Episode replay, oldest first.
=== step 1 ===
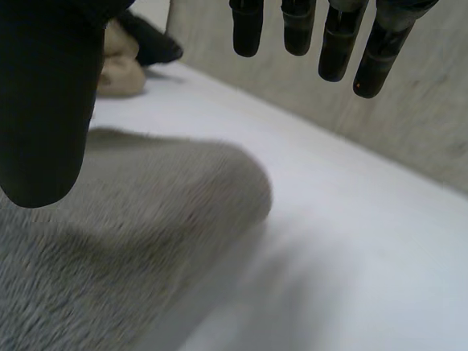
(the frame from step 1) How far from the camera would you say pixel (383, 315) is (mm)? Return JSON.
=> {"answer_mm": 240}
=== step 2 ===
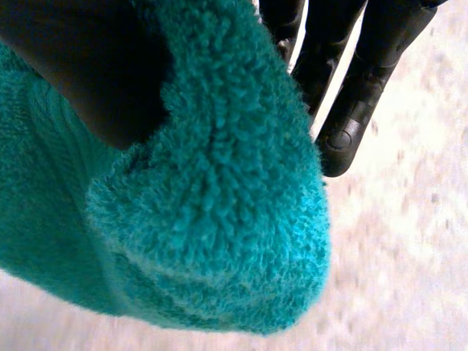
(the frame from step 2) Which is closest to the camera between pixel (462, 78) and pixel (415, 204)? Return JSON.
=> {"answer": "pixel (415, 204)"}
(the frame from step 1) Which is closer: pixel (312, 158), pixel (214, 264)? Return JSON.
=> {"answer": "pixel (214, 264)"}
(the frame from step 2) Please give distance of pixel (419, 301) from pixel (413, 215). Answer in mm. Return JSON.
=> {"answer_mm": 143}
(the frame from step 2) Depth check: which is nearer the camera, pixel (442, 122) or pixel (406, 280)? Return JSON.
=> {"answer": "pixel (406, 280)"}
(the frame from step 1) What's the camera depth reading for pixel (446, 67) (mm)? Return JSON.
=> {"answer_mm": 529}
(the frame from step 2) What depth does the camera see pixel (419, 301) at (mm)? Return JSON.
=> {"answer_mm": 532}
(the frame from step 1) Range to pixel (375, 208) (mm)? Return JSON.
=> {"answer_mm": 398}
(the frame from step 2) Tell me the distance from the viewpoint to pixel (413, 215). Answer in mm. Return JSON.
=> {"answer_mm": 567}
